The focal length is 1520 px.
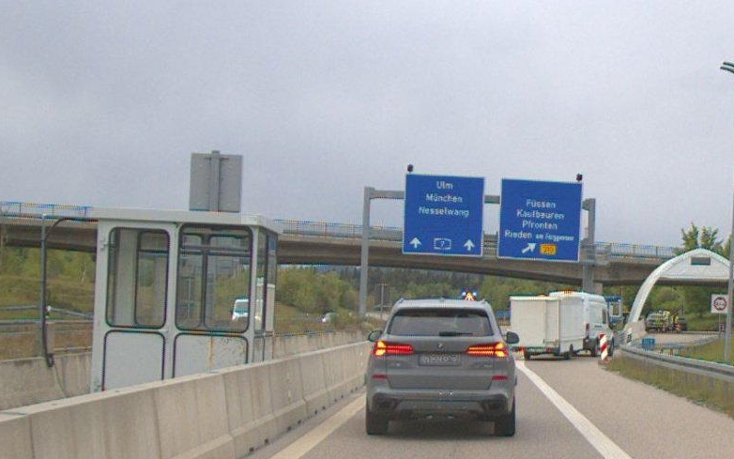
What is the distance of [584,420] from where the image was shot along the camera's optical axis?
23420 millimetres

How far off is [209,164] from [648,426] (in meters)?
23.3

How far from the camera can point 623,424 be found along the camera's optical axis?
73.0ft

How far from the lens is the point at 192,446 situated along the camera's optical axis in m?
13.9

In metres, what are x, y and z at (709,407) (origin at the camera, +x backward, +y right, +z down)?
(-26.70, 6.13, 3.04)

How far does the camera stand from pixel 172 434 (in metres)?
13.0

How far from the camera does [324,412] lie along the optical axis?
24.6 meters

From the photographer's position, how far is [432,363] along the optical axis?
18779 mm

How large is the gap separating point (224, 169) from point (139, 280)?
762 inches

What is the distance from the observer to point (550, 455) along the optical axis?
17.1 m

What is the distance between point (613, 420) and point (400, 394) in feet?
18.8

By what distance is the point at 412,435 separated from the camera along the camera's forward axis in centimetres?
1984

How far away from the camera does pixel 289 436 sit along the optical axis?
19570 mm

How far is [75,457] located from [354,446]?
8409mm

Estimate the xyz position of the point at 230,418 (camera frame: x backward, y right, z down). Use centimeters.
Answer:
(-1609, -143, 190)

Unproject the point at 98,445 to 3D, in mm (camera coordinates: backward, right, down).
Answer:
(-10562, -1830, 1410)
